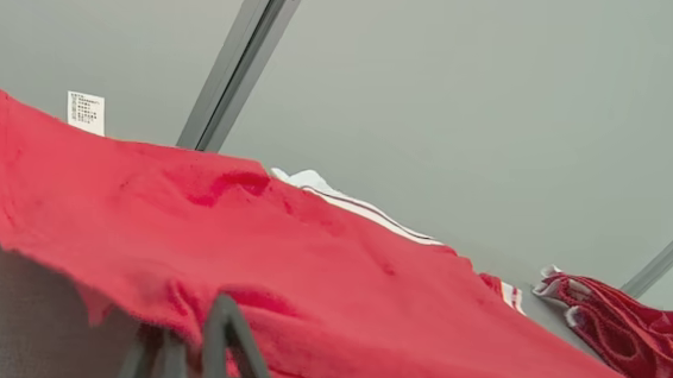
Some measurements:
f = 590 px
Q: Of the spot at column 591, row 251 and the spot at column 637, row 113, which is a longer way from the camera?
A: spot at column 591, row 251
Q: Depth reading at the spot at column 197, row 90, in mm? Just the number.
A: 723
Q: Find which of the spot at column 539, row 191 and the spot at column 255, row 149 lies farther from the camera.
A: spot at column 539, row 191
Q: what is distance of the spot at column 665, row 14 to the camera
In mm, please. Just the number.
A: 946
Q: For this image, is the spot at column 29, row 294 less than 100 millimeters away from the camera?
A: No
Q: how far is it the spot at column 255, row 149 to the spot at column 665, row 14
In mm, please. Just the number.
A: 609
